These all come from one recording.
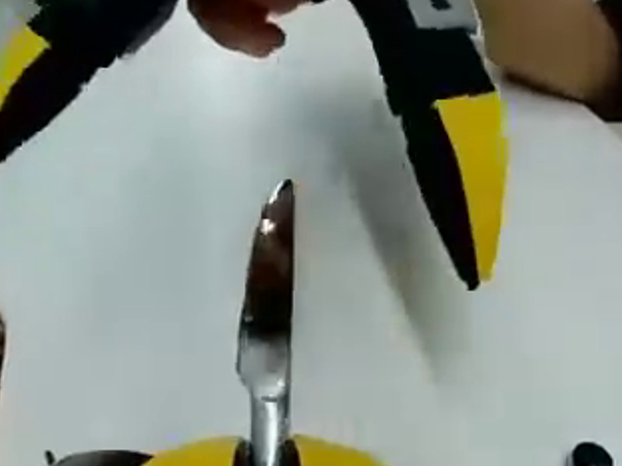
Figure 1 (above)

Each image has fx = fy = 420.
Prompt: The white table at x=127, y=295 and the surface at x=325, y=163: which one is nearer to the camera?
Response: The white table at x=127, y=295 is in front.

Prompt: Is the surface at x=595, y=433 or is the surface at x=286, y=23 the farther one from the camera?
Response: The surface at x=286, y=23 sits farther back.

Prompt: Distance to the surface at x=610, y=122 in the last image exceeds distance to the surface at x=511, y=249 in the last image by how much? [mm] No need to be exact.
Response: That's about 89 millimetres.

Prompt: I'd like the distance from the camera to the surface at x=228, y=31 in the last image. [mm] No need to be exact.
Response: 164 millimetres.

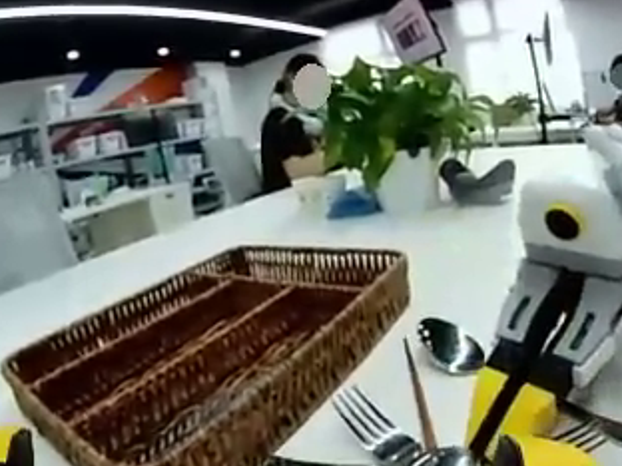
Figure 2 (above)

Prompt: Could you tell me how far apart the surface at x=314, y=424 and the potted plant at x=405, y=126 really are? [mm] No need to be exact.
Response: 603 millimetres

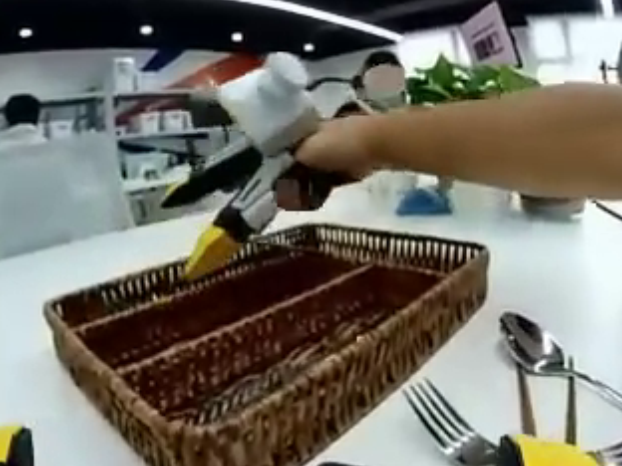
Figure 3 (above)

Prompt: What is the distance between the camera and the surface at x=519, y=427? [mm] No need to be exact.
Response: 202 millimetres from the camera.

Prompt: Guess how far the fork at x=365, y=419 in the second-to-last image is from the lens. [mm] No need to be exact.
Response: Approximately 254 millimetres.

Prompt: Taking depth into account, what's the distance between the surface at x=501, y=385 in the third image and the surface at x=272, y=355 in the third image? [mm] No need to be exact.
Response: Just about 162 millimetres.

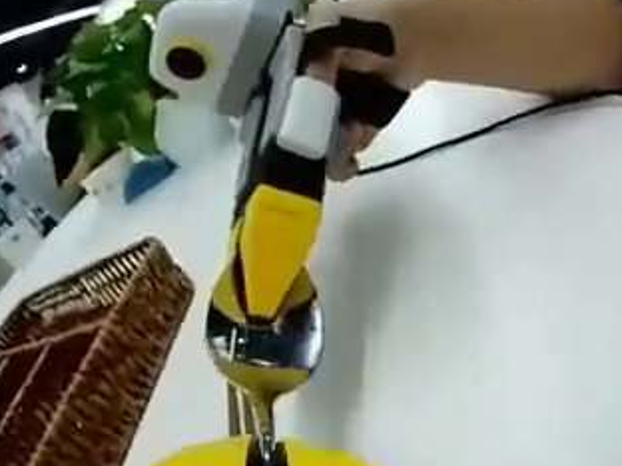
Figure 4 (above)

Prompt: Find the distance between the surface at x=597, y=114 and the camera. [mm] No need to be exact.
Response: It's roughly 245 millimetres from the lens.

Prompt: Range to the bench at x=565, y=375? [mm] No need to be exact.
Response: Depth: 133 millimetres.

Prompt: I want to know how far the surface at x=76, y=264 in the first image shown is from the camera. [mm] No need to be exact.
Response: I'd estimate 174 millimetres.

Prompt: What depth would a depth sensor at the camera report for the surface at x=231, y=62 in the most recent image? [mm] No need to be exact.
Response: The surface at x=231, y=62 in the most recent image sits about 197 millimetres away.

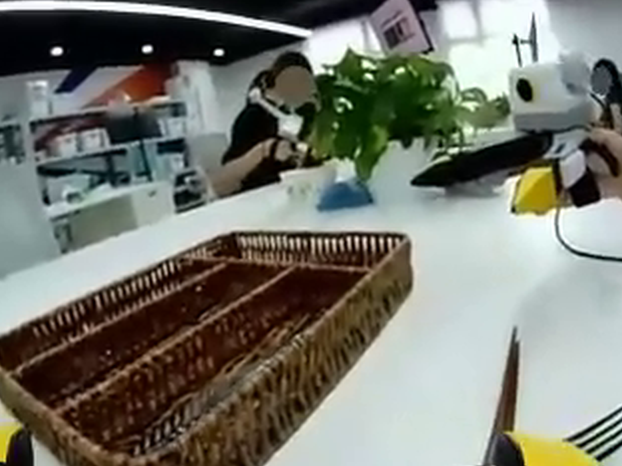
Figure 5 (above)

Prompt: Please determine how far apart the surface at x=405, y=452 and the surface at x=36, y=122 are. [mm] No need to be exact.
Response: 5052 millimetres or so.

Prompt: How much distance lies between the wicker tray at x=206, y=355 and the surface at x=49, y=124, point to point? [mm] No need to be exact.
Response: Roughly 4952 millimetres in a straight line.

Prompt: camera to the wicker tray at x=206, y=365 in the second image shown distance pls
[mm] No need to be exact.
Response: The camera is 307 millimetres from the wicker tray at x=206, y=365 in the second image shown.

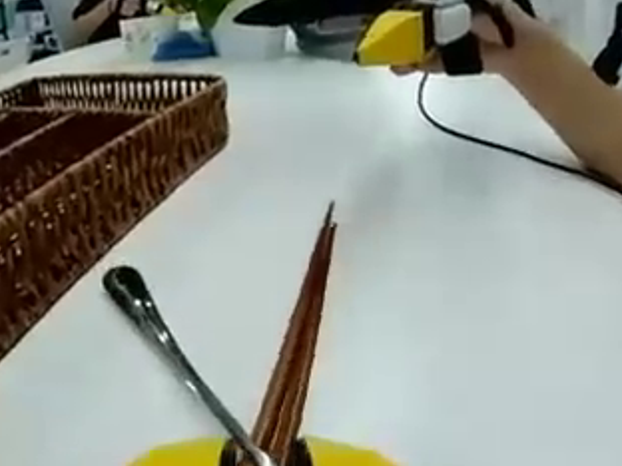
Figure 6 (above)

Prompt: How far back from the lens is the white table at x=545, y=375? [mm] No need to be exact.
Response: Roughly 147 millimetres from the viewpoint.

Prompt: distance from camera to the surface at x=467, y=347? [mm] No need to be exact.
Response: About 161 millimetres.

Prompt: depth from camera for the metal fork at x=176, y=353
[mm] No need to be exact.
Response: That's 147 millimetres.

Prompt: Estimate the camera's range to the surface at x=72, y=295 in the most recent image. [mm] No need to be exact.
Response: Roughly 171 millimetres.

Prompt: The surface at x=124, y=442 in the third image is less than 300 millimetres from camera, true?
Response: yes

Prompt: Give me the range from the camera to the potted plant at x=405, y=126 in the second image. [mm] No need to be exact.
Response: Maybe 743 millimetres.

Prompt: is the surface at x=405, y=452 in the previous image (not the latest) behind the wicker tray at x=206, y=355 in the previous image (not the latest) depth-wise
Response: no

